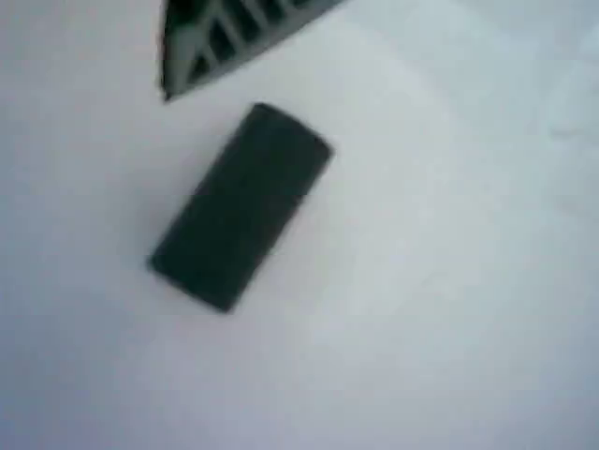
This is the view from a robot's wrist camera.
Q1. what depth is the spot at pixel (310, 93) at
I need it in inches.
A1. 8.3

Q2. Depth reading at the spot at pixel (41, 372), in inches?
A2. 8.5

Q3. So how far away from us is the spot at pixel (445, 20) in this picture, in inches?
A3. 8.0

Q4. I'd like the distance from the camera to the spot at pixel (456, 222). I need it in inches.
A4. 7.6

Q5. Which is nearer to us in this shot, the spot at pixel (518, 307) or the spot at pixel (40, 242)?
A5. spot at pixel (518, 307)

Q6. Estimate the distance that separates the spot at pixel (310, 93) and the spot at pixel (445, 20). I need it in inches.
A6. 2.8

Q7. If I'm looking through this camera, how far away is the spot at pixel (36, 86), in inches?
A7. 9.0

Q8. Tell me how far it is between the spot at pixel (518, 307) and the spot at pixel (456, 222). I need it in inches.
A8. 1.8

